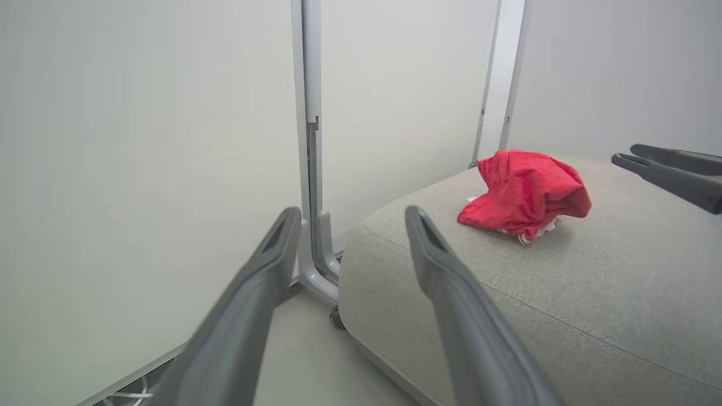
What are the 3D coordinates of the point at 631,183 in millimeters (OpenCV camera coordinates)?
(644, -26, 636)

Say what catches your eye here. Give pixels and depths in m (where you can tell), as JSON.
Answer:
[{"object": "garment", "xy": [525, 192], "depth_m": 0.370}, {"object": "seat cushion", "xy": [508, 315]}]

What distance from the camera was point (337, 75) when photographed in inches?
27.14

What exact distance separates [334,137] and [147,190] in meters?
0.433

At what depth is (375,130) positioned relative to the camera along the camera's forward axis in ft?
2.798

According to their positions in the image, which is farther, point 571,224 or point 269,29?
point 269,29

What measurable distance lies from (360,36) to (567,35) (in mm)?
959

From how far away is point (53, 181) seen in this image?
0.354 m

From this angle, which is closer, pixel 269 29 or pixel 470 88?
pixel 269 29

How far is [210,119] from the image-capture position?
1.619 feet

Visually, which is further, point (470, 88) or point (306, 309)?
point (470, 88)

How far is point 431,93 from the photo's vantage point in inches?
40.72

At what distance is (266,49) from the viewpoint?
54.0cm

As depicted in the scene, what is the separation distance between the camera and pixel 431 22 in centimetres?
91.0

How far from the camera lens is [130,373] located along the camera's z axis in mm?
487

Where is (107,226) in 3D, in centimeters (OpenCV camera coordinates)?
(-39.6, 5.0, 41.4)

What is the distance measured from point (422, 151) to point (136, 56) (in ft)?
3.020

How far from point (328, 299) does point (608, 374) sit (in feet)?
1.881
